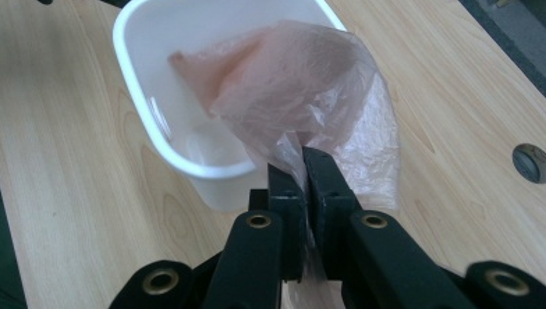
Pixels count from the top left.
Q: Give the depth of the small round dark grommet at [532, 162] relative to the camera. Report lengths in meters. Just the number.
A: 0.35
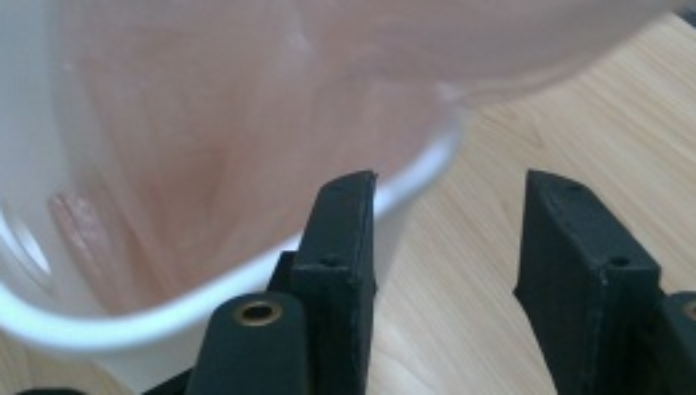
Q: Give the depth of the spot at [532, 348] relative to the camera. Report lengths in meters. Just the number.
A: 0.28
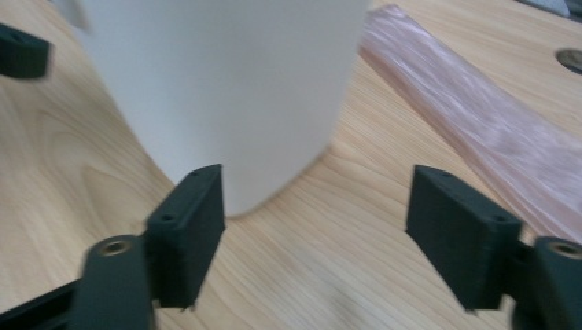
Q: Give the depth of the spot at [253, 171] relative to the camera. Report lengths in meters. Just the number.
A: 0.15
